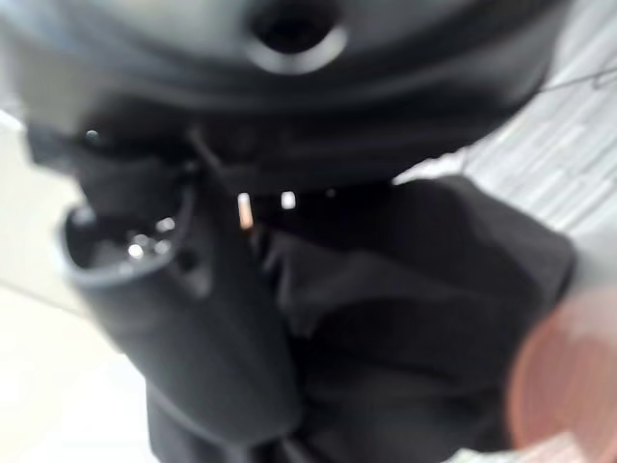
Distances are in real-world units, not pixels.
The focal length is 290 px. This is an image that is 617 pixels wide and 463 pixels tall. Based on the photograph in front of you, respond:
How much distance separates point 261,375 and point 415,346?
52 mm

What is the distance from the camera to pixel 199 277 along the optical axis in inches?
2.85

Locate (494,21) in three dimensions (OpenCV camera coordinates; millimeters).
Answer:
(33, -39, 52)

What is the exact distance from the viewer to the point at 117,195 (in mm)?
67

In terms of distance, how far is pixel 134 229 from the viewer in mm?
72

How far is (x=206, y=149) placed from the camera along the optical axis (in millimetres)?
69

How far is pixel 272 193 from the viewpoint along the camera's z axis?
0.08 meters

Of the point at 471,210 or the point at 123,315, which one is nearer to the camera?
the point at 123,315

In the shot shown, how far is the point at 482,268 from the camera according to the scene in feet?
0.33

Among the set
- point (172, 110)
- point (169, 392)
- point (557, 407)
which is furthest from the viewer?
point (557, 407)

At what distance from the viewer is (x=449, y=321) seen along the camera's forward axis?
99 millimetres

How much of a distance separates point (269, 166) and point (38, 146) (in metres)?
0.05

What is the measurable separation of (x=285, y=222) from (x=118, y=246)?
0.188 feet

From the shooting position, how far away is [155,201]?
0.07 metres

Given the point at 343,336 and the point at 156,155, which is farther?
the point at 343,336

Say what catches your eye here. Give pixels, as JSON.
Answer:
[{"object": "black cloth", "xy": [415, 309]}]

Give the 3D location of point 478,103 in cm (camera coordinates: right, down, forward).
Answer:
(3.8, -3.0, 6.4)
